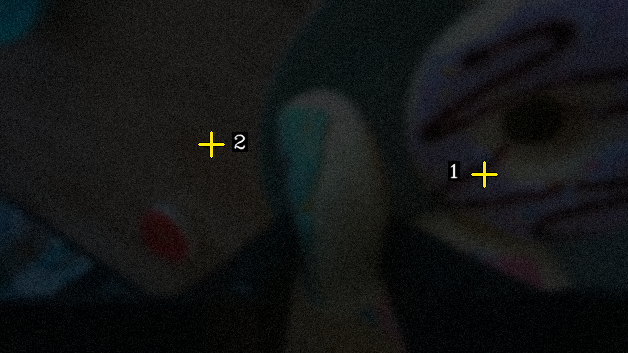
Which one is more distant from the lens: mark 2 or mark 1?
Mark 2 lies farther out.
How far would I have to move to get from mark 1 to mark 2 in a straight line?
About 6 inches.
